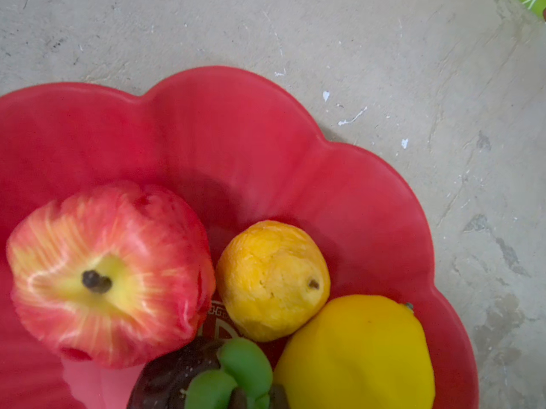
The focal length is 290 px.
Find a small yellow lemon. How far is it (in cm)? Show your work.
Pixel: (272, 279)
Edges: (241, 232), (303, 325)
Apparent size = √((303 − 241)² + (325 − 232)²) = 112 px
Real size ≈ 4.9 cm
Distance from the camera = focal length × real size / apparent size = 290 × 4.9 / 112 = 12.7 cm
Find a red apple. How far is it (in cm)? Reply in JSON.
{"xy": [107, 275], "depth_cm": 8.9}
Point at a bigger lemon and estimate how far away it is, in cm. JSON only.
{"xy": [357, 386], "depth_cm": 11.4}
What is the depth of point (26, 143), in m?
0.11
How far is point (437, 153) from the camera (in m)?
0.23
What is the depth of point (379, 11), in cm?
23.9
